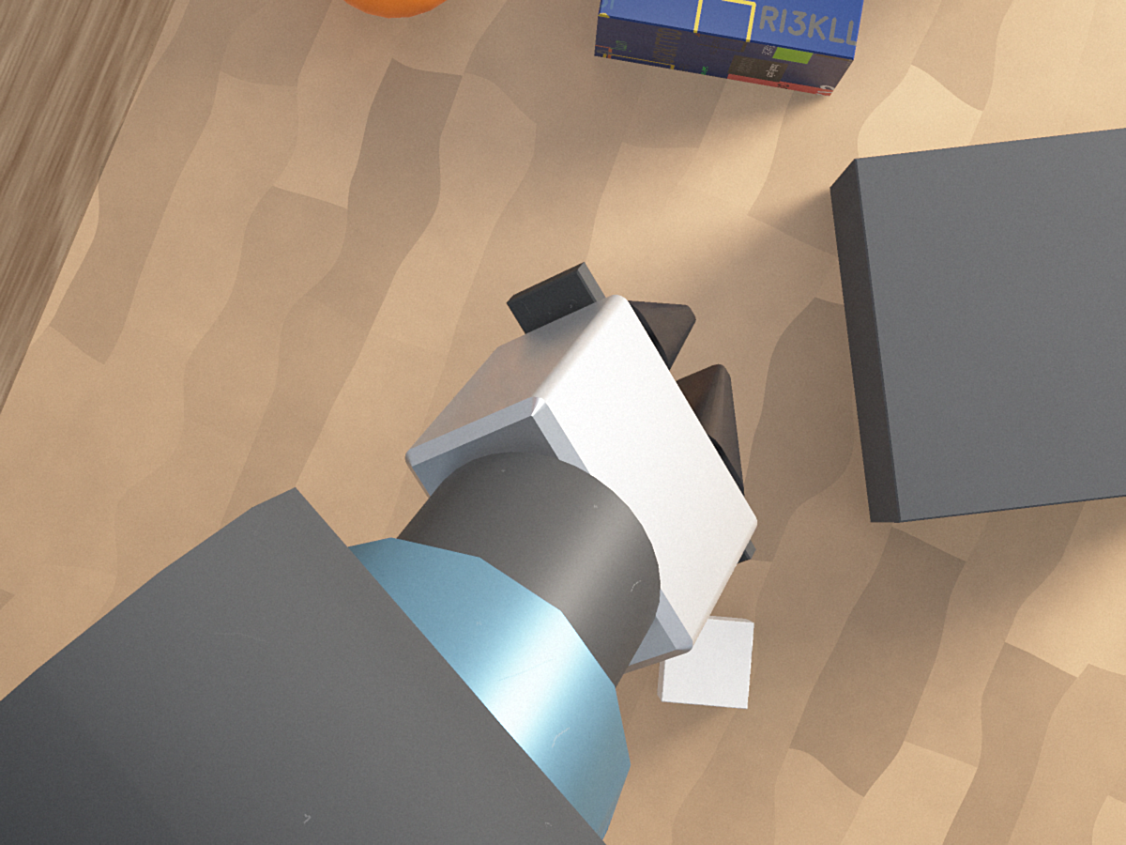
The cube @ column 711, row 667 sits 862 millimetres from the camera.
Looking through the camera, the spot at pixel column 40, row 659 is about 896 millimetres away.
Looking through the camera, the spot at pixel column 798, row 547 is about 900 millimetres away.
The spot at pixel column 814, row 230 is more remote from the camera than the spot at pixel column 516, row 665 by 530 millimetres.
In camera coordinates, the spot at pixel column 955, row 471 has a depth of 827 millimetres.
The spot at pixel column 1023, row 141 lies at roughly 833 millimetres from the camera.
